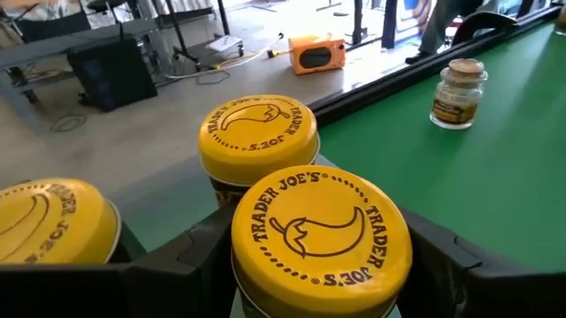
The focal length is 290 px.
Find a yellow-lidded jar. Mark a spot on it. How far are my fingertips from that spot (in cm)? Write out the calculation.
Where the fingertips would meet: pixel (312, 211), depth ≈ 11.0 cm
Yellow-lidded jar: pixel (320, 236), depth ≈ 7.3 cm
Ahead = object depth − fingertip depth = 7.3 − 11.0 = -3.7 cm
Right of the fingertips ≈ -0.1 cm
Down from the fingertips ≈ 0.0 cm
Straight-line distance = √(ahead² + right² + down²) = √((-3.7)² + (-0.1)² + 0.0²) = 3.7 cm
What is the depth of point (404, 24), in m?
2.723
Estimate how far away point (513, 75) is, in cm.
35.9
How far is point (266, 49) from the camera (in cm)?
292.7
